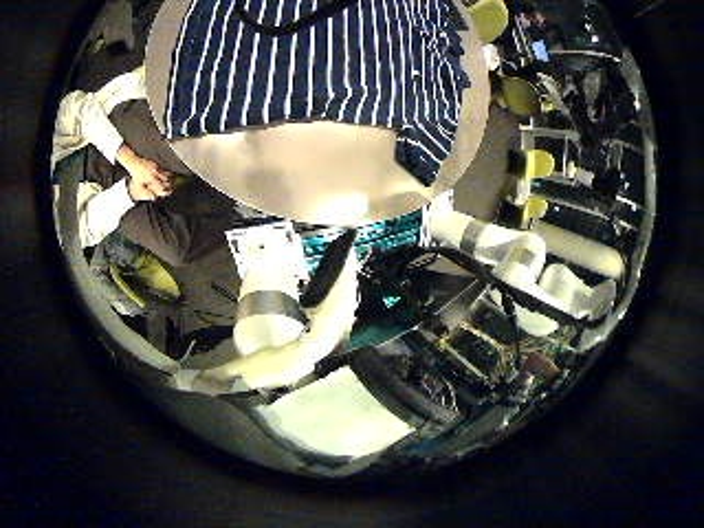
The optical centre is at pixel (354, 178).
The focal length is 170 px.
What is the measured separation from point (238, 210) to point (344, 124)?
80.9 centimetres

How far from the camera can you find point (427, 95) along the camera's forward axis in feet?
1.00

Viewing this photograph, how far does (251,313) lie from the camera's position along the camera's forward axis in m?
0.14

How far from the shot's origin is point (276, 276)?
8.70 inches

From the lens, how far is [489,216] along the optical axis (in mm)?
2112

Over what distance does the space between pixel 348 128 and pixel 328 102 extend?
0.05 meters

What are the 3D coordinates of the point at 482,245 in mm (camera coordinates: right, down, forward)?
(287, 150, 296)

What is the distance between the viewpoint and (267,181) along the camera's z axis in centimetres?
22.1

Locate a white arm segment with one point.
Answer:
(276, 331)

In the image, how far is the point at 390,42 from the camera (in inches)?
9.89

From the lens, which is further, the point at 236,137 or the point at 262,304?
the point at 236,137

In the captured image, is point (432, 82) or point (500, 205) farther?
point (500, 205)

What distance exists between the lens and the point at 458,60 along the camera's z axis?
1.112 feet

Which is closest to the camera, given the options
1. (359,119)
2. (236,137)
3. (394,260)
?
(236,137)

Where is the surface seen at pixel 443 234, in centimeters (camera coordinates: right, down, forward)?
(23.7, 15.0, 40.0)

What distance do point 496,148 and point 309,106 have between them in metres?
2.68

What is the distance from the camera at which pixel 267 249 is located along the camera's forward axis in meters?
0.27

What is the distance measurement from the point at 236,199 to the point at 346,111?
0.21m
